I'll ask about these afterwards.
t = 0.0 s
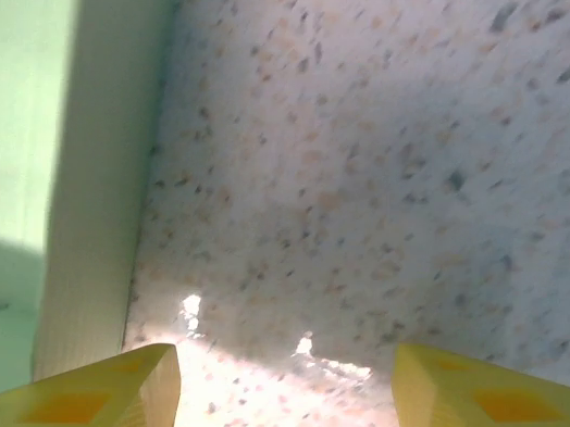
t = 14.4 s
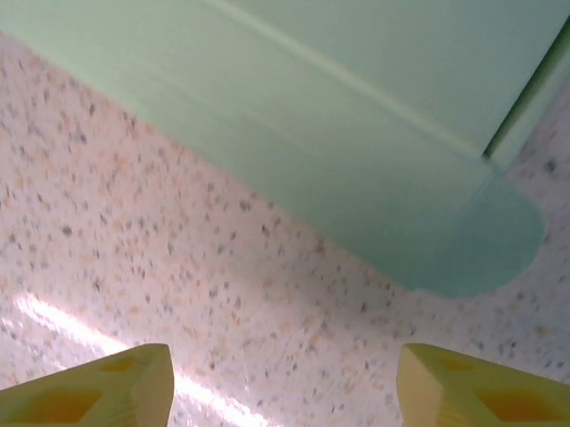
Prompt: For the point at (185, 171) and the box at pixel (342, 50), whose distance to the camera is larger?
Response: the point at (185, 171)

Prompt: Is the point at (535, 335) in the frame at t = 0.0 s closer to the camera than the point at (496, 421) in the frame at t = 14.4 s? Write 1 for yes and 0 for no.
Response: 0

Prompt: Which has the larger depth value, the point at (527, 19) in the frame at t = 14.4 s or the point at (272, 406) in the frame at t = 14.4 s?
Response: the point at (272, 406) in the frame at t = 14.4 s

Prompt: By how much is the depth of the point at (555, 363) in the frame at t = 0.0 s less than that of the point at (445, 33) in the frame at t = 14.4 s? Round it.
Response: 2 centimeters

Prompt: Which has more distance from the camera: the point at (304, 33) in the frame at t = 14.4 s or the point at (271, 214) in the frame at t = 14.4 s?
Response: the point at (271, 214) in the frame at t = 14.4 s

